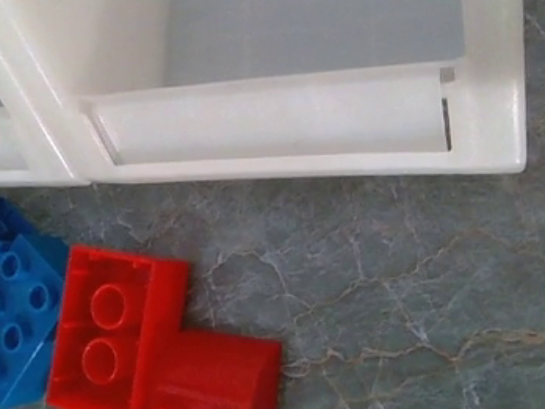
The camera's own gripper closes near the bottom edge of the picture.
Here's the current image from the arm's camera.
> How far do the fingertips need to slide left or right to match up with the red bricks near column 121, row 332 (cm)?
left 3.7 cm
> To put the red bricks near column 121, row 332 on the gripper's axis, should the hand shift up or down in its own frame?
down
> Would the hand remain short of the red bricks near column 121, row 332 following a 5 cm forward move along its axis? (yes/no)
yes
